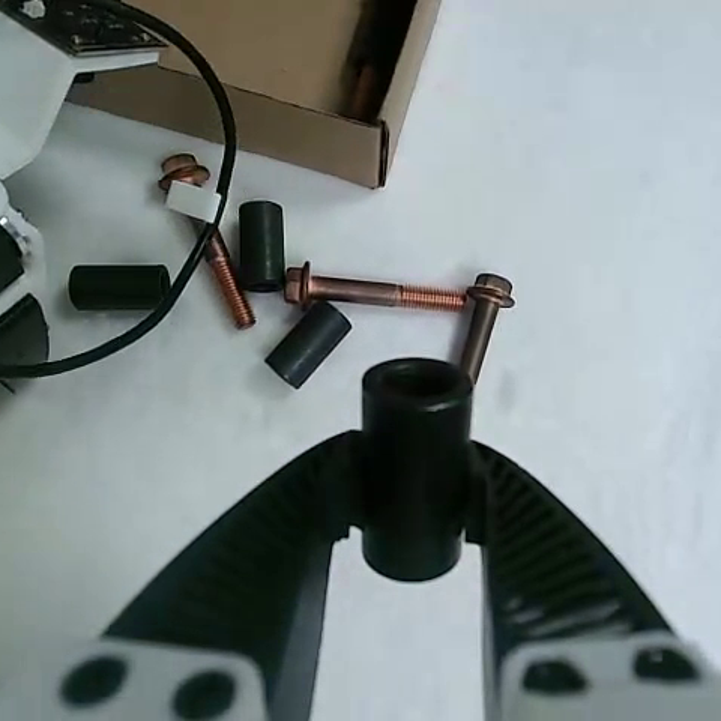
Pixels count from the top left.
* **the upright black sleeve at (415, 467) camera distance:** 12 cm
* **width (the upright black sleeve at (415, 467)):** 2 cm
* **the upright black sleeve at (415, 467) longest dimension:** 4 cm
